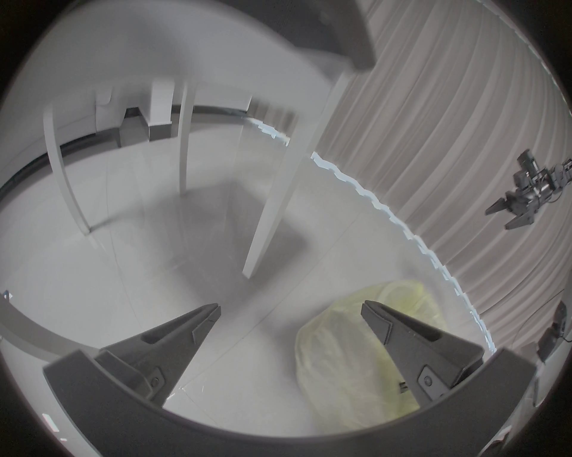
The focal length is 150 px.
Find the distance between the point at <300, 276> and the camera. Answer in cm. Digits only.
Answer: 44.0
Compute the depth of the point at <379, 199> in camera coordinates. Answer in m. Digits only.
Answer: 1.147
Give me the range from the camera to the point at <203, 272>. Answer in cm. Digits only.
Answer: 34.1
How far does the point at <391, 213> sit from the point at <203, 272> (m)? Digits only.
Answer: 1.340
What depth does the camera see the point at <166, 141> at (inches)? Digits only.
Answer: 26.3
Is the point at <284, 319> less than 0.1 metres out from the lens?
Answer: nope
